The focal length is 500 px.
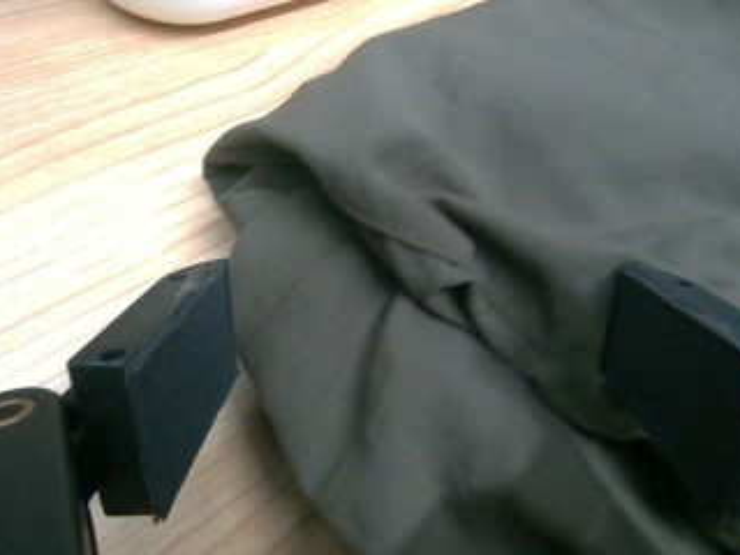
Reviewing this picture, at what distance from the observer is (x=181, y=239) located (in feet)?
0.42

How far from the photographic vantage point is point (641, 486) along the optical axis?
8.1cm

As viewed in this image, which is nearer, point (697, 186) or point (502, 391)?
point (502, 391)

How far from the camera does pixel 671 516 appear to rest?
0.260 ft

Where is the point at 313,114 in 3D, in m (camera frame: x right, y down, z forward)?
(-0.011, -0.032, 0.099)

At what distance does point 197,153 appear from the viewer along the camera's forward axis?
0.14 m

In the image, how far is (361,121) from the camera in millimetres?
97

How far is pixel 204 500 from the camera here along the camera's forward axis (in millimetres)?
103

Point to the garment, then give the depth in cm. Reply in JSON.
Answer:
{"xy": [530, 232], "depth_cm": 9.0}

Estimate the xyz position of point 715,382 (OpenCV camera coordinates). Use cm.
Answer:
(4.8, 1.5, 6.8)

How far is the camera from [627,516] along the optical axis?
0.251 feet

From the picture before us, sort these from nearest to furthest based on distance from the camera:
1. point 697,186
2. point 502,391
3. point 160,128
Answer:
point 502,391 → point 697,186 → point 160,128

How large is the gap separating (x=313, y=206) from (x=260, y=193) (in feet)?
0.04

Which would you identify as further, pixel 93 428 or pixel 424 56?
pixel 424 56

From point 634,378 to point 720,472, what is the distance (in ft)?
0.06

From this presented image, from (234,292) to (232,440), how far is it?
35 mm

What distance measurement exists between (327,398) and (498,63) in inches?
3.37

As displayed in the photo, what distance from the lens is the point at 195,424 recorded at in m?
0.08
